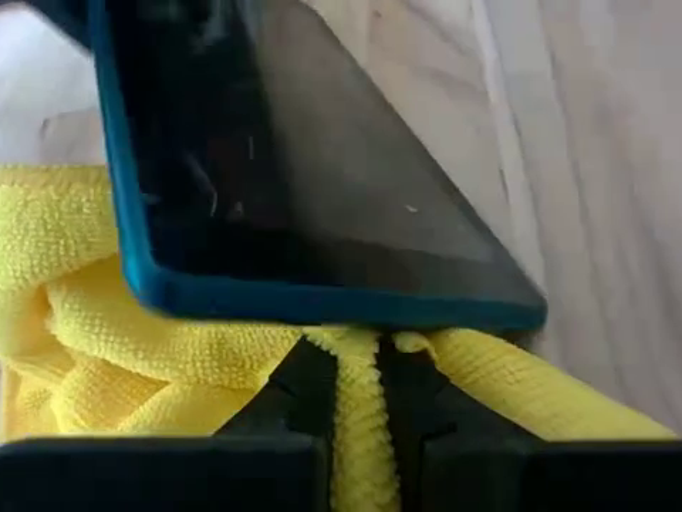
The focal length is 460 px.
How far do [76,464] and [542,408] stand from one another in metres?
0.083

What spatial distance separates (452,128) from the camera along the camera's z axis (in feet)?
0.576

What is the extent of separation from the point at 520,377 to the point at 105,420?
11.3 cm

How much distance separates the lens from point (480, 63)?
19.0 centimetres

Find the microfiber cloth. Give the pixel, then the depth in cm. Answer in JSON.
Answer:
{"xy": [87, 334], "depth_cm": 11.9}

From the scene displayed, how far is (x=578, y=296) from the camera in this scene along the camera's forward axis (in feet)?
0.436

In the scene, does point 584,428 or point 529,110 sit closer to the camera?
point 584,428

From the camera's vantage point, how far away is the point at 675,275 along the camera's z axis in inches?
5.13

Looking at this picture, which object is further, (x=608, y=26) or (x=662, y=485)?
(x=608, y=26)

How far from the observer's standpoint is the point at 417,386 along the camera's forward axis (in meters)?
0.073

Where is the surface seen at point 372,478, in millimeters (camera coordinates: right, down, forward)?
(5, 35, 72)

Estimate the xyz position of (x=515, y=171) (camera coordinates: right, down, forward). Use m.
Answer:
(0.058, -0.028, 0.159)

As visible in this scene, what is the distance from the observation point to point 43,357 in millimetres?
131

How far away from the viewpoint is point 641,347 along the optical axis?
0.122 meters

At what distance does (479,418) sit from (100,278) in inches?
4.03

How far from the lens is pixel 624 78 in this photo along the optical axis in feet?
0.554

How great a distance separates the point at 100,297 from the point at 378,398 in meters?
0.084

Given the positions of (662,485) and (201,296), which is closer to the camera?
(662,485)
